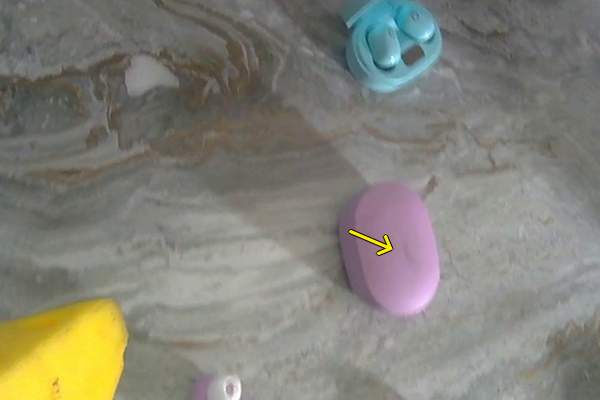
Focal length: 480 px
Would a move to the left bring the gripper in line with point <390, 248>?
Nope
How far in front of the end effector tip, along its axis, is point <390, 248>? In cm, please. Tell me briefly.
Point <390, 248> lies ahead of the gripper tips, along the gripper axis, by 10.1 centimeters.
